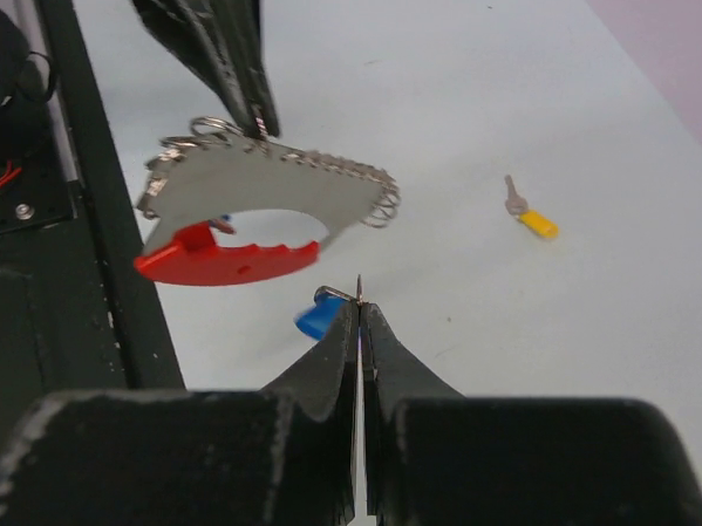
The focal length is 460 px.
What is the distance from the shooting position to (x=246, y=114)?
6.66 inches

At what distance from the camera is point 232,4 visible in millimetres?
154

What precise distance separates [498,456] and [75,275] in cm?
46.4

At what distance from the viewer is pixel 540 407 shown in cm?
3.4

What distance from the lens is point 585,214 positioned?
521 mm

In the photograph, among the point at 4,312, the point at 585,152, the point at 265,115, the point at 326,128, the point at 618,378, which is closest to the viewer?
the point at 265,115

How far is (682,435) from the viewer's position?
0.43 meters

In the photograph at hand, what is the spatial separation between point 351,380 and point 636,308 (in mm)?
502

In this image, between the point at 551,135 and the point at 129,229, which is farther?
the point at 551,135

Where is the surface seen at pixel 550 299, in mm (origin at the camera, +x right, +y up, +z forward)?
(208, -38, 472)

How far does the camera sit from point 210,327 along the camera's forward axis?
416 mm

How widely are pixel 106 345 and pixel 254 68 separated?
1.063 feet

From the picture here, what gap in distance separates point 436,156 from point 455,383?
10.07 inches

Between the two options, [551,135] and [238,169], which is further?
[551,135]

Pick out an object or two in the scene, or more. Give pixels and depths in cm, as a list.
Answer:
- red strap (224, 257): 22.1 cm
- yellow-capped key (531, 217): 50.1 cm

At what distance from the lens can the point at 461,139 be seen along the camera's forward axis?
538 millimetres

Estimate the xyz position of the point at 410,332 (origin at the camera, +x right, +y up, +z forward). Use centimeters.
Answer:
(5.7, -6.6, 43.7)

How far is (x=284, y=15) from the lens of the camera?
0.58 meters
